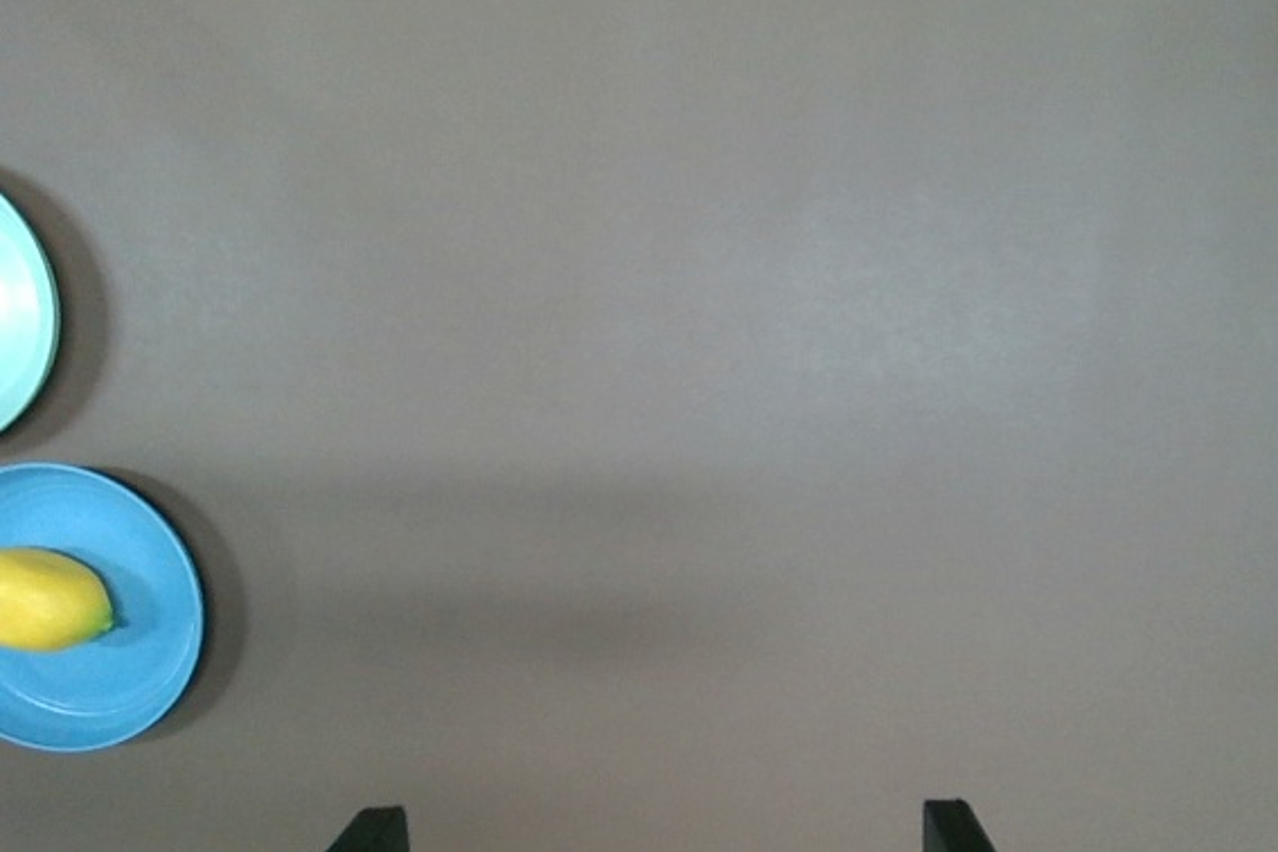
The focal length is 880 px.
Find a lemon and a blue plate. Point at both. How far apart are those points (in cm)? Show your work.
Lemon: pixel (52, 596), depth ≈ 54.9 cm
Blue plate: pixel (93, 695), depth ≈ 60.6 cm
Offset in the image plane ≈ 7.8 cm
Depth offset = 60.6 - 54.9 = 5.7 cm
Straight-line distance = sqrt(offset in the image plane^2 + depth offset^2) = sqrt(7.8^2 + 5.7^2) = 9.7 cm
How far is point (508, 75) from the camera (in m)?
0.55
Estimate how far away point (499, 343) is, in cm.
57.1
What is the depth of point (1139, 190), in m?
0.55
